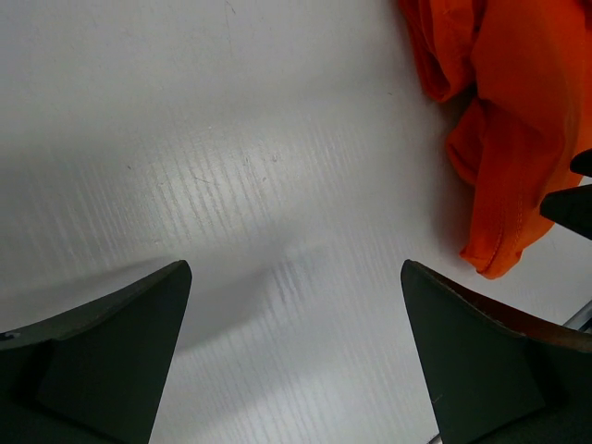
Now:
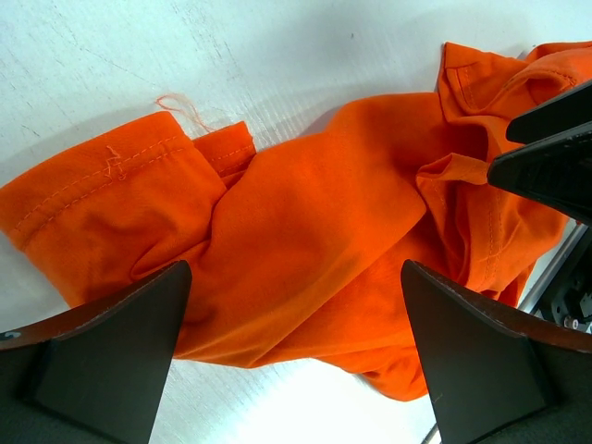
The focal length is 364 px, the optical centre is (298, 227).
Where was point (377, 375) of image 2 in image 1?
hidden
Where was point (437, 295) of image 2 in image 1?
on the gripper
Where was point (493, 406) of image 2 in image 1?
on the gripper
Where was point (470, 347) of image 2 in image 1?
on the gripper
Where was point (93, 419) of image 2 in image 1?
on the gripper
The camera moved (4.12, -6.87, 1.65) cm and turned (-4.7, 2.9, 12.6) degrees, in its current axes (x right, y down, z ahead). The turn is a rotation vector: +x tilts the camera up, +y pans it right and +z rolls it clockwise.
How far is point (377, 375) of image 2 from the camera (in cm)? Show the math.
Match in image 1: hidden, so can't triangulate
Depth ~ 21.0 cm
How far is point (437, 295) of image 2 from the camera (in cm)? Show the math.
Match in image 1: it moves with the camera, so can't triangulate
Depth ~ 11.2 cm
